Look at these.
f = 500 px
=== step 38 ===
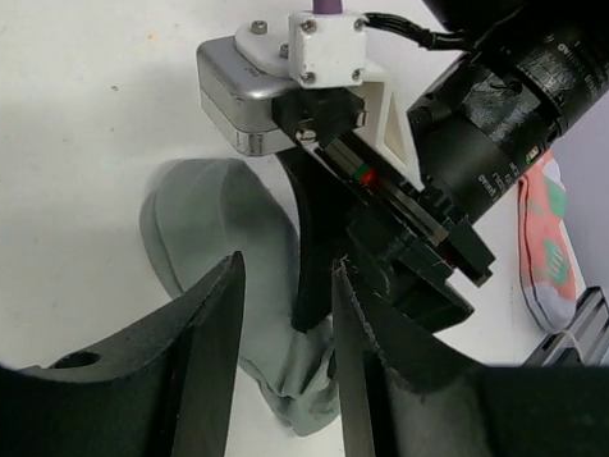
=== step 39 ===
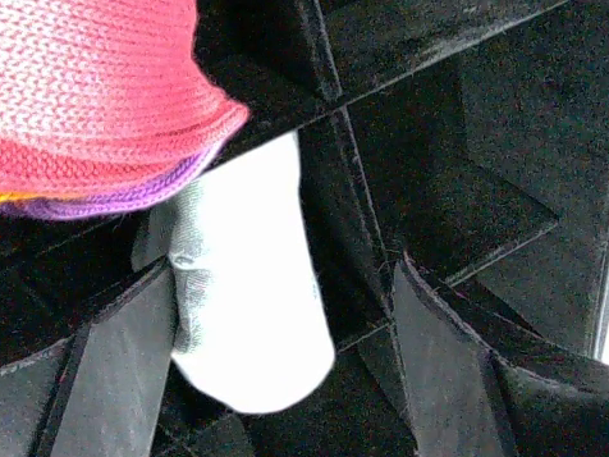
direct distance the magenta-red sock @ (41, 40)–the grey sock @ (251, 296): 7.8 cm.
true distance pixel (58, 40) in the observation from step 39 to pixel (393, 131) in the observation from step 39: 14.2 cm.
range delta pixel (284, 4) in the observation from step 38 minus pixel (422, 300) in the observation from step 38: 14.3 cm.
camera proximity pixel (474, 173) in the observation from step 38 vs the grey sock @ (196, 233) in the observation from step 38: Pixel (474, 173) in the observation from step 38.
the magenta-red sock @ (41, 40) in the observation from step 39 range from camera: 7.0 cm.
